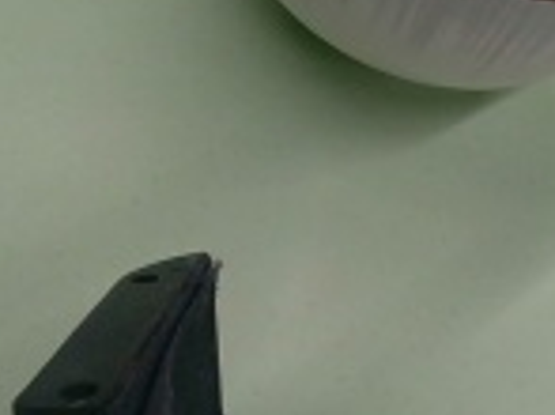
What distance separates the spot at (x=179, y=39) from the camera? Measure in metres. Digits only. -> 0.205
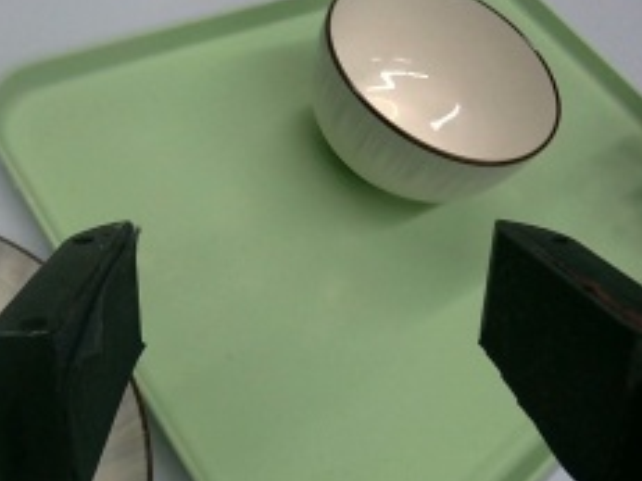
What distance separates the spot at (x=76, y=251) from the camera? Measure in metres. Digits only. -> 0.087
